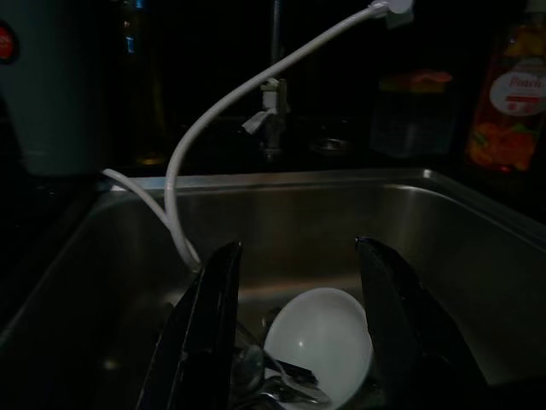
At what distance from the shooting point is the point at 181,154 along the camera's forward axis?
1.184 feet

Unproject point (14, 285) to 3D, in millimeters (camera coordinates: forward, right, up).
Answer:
(268, -200, -68)

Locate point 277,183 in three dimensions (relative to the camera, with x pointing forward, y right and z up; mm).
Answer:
(521, 8, 23)

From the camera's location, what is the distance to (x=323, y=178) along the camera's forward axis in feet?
1.764

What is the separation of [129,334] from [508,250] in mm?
490

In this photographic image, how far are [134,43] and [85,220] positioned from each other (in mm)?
228

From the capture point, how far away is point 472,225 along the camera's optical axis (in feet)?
1.505

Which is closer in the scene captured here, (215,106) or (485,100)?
(215,106)

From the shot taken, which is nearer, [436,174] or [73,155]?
[73,155]

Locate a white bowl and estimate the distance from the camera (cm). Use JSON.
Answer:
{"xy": [320, 342], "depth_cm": 46.4}

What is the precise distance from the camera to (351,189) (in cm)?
53.9

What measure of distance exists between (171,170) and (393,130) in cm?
38.5

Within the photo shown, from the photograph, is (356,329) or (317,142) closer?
(356,329)

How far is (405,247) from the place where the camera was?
1.781ft

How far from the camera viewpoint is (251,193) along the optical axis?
0.511m

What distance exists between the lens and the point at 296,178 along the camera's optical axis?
53.0 centimetres

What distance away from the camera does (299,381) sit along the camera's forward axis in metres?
0.427

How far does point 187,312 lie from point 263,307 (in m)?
0.497
